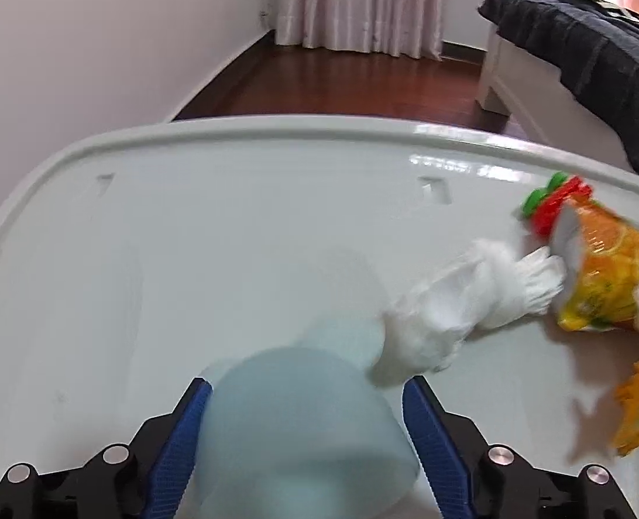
What is the depth value of the crumpled white tissue wad seen at (472, 312)? Use a full sentence. Answer: In this image, the depth of the crumpled white tissue wad seen at (472, 312) is roughly 12.3 cm.
The white plastic tabletop seen at (133, 268): less than 13 cm from camera? Write 1 for yes and 0 for no. Answer: 0
depth of pixel (316, 85)
Use a full sentence. Answer: Pixel (316, 85) sits 129.1 cm from the camera.
Along the camera's viewing axis, how much farther is pixel (113, 375) than the pale blue translucent plastic cup seen at (302, 438)? Use a full sentence. Answer: Along the optical axis, pixel (113, 375) is offset behind the pale blue translucent plastic cup seen at (302, 438) by 5.7 cm.
Determine the distance from the pale blue translucent plastic cup seen at (302, 438) to the crumpled white tissue wad seen at (472, 312). Use a full sentence. Answer: The pale blue translucent plastic cup seen at (302, 438) and the crumpled white tissue wad seen at (472, 312) are 8.0 cm apart.
Distance of pixel (29, 123) relative to the white plastic tabletop seen at (133, 268)? Use a full sentence. Answer: The Euclidean distance from the white plastic tabletop seen at (133, 268) to pixel (29, 123) measures 49.5 cm.
What's the distance to pixel (251, 268) from the camera position? Use a full sentence. Answer: Pixel (251, 268) has a depth from the camera of 17.2 cm.
